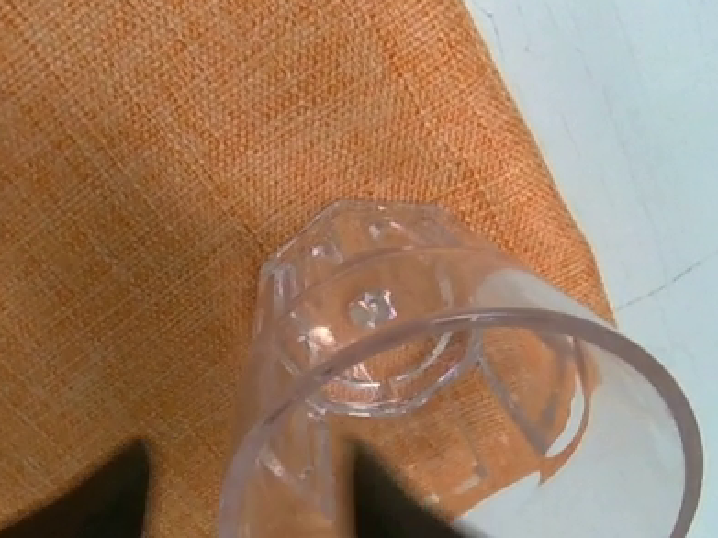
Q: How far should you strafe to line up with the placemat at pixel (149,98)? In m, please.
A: 0.024 left
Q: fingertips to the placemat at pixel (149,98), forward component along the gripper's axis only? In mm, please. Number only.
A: 73
